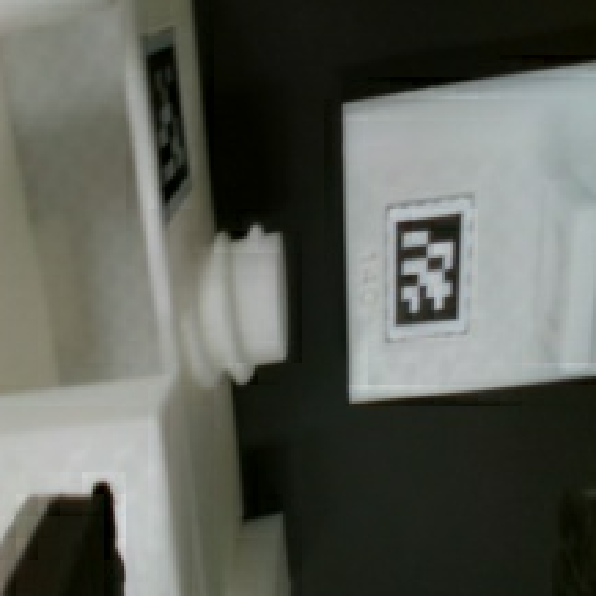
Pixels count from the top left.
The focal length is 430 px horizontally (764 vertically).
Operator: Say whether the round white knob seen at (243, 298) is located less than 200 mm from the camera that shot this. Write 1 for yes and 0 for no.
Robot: 1
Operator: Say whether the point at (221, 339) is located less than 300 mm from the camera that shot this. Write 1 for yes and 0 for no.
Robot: 1
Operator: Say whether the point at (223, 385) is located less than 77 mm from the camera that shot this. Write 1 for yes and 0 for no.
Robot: 0
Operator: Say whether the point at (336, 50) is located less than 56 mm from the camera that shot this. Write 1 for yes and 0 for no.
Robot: 0
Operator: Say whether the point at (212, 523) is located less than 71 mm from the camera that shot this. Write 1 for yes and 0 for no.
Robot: 0
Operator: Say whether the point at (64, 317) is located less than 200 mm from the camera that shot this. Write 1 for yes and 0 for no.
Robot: 1
